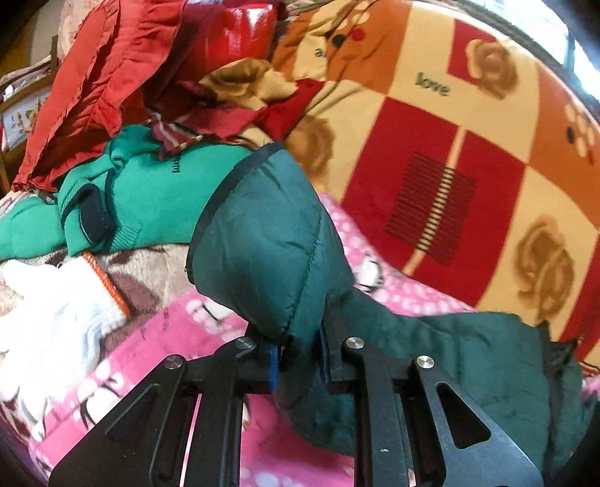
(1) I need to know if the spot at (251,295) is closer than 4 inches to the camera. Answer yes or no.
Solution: yes
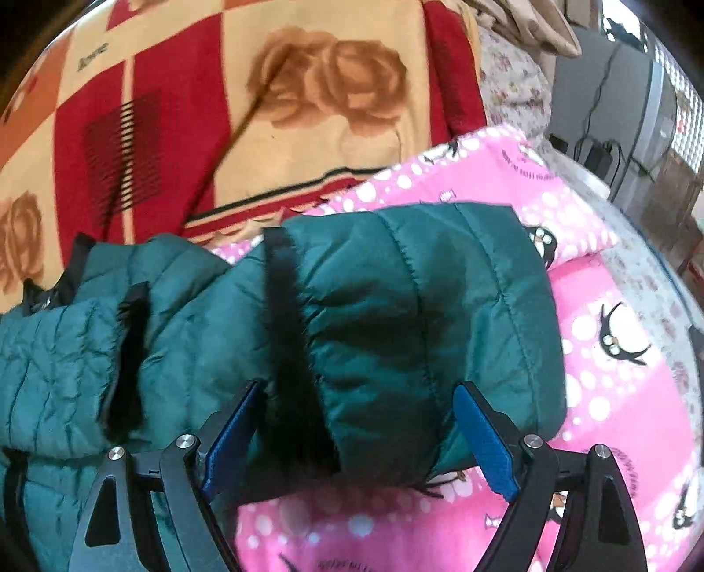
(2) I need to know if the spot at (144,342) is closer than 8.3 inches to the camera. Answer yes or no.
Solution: yes
